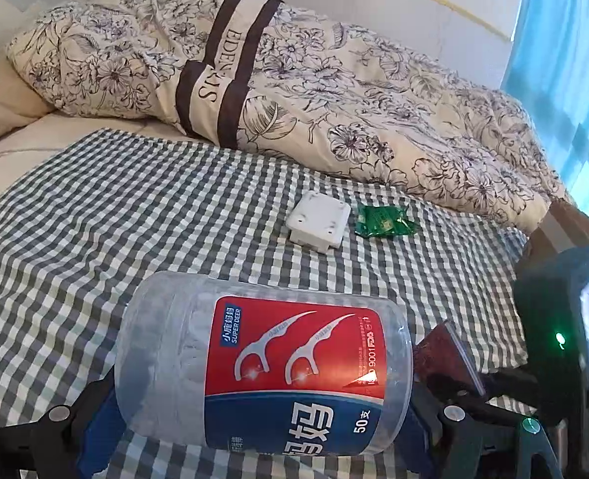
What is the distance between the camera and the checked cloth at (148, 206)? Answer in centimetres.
About 33.0 cm

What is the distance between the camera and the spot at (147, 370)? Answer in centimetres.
About 7.2 cm

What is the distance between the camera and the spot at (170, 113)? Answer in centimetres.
About 47.2 cm

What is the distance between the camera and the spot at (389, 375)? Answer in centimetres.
About 8.0 cm

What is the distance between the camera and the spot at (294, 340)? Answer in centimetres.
About 8.1 cm

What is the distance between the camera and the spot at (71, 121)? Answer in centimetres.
About 51.3 cm

